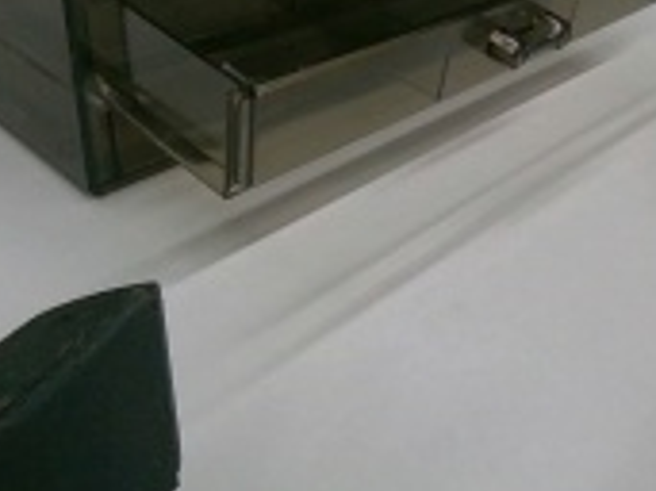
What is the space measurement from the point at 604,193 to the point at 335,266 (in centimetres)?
10.8

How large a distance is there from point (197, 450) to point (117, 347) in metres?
0.128

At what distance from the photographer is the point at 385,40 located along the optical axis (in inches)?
8.77

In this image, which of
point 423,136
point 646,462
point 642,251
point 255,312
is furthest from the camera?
point 423,136

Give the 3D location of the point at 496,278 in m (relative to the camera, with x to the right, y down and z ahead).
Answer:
(0.053, 0.010, 0.255)

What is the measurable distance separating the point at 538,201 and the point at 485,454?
11.3cm

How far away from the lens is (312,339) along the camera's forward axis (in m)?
0.232

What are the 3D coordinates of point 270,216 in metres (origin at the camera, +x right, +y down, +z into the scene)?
(-0.017, -0.009, 0.272)

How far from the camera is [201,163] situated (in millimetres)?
220

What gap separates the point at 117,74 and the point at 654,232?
0.581 ft

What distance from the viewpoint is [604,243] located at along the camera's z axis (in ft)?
0.888

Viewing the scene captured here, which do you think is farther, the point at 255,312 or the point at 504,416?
the point at 255,312

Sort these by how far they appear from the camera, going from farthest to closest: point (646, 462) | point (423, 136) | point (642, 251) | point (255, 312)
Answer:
point (423, 136)
point (642, 251)
point (255, 312)
point (646, 462)

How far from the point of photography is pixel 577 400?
21.8cm

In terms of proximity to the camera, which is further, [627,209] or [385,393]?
[627,209]

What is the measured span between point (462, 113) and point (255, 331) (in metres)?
0.142

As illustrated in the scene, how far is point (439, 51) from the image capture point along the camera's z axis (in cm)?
24.3

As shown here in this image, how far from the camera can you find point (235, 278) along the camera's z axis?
0.249 m

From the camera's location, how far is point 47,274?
0.244 metres

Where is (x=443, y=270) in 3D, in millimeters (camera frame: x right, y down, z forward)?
(36, 8, 256)

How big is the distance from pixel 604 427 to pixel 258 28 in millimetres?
163

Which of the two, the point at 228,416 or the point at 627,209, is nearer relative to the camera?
the point at 228,416

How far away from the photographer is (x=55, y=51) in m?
0.240
